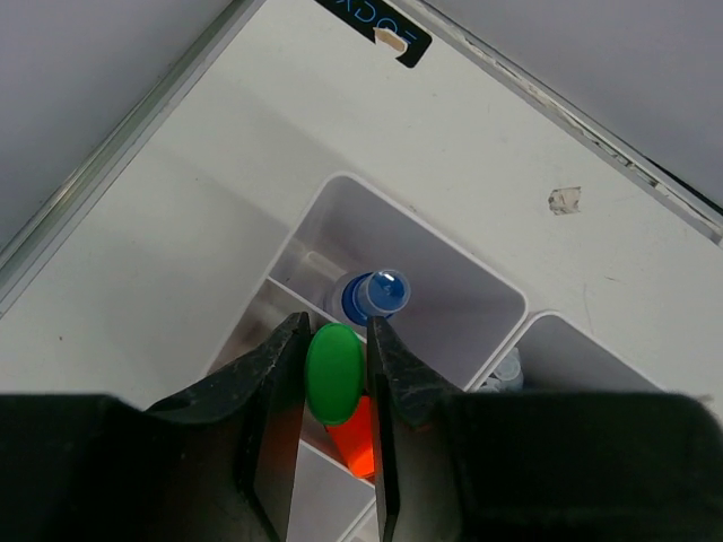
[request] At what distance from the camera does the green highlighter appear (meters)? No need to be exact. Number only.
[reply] 0.13
